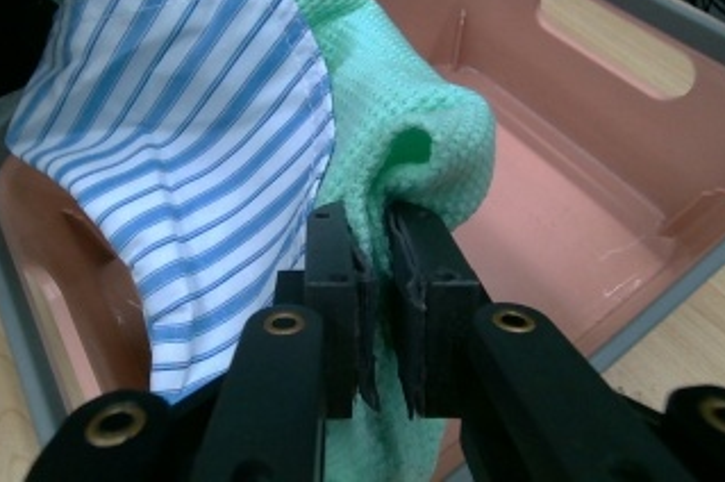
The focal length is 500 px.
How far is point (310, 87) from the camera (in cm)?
10.9
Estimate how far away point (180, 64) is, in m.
0.118
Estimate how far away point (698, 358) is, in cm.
20.9
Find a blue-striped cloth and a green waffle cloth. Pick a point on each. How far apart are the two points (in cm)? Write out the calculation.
Blue-striped cloth: at (173, 117), depth ~ 12.8 cm
Green waffle cloth: at (414, 123), depth ~ 8.8 cm
Gap in the image plane ~ 5.6 cm
Depth gap = 12.8 - 8.8 = 4.0 cm
Total distance = sqrt(gap in the image plane**2 + depth gap**2) = sqrt(5.6**2 + 4.0**2) = 6.9 cm
